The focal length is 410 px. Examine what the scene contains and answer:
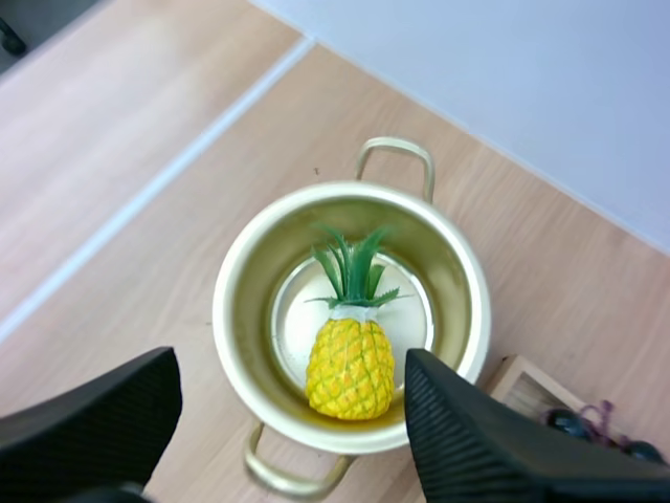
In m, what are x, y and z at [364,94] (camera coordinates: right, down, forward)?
(0.024, -0.154, 0.389)

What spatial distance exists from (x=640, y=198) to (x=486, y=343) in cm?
18.0

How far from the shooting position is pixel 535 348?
29.9cm

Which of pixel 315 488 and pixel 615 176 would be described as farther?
pixel 615 176

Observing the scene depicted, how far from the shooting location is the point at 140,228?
35.2 centimetres

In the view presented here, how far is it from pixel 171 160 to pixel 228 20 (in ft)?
0.591

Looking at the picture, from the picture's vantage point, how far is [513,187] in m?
0.347

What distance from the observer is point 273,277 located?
0.294 meters

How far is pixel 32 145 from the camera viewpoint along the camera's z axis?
391 mm

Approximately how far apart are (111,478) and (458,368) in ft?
0.612

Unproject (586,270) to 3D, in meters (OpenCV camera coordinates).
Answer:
(0.195, 0.012, 0.318)

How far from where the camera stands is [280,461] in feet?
0.923

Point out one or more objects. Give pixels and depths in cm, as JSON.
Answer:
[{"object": "pot", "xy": [461, 304], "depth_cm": 25.0}, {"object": "tray", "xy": [523, 383], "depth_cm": 28.2}]

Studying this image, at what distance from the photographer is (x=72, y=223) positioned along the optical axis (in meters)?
0.357

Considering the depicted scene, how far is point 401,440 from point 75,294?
11.26 inches

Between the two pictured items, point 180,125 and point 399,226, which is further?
point 180,125

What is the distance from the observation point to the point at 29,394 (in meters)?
0.306

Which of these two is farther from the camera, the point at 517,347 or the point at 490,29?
the point at 517,347
